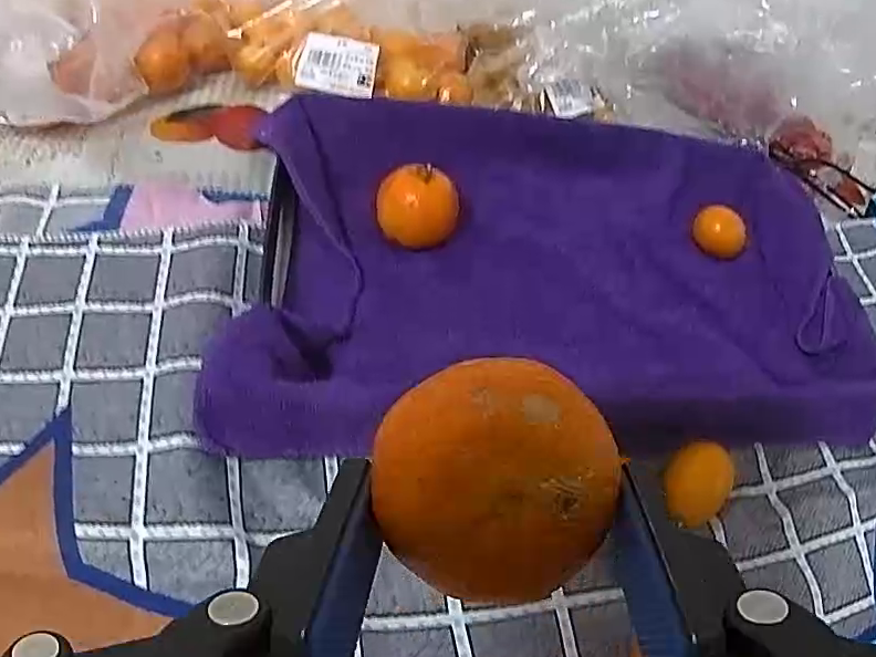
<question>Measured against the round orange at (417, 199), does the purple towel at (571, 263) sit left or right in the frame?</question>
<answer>right</answer>
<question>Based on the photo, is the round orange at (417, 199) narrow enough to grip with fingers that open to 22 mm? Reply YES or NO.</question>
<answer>NO</answer>
